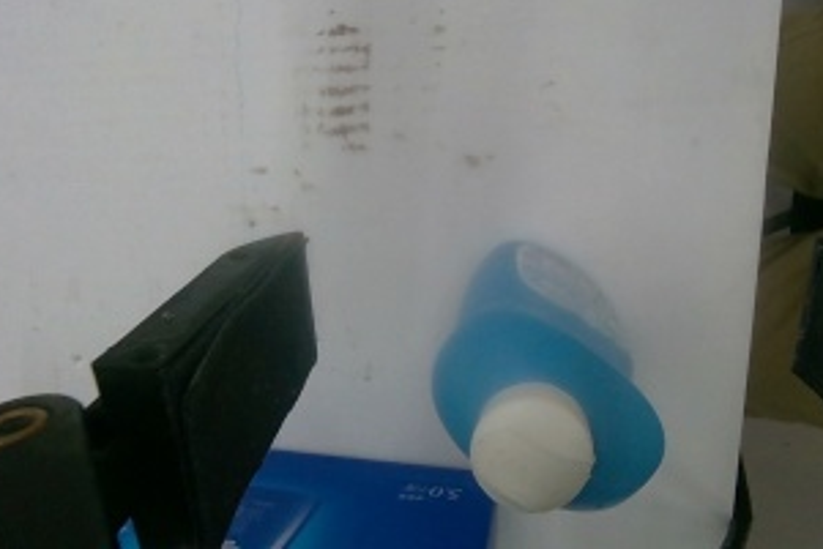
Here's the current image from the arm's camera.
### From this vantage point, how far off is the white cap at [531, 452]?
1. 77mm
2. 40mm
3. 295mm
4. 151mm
4

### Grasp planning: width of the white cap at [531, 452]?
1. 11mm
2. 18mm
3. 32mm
3

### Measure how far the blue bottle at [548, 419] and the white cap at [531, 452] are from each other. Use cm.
0.9cm

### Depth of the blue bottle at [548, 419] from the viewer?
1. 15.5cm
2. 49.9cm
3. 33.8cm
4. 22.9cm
1

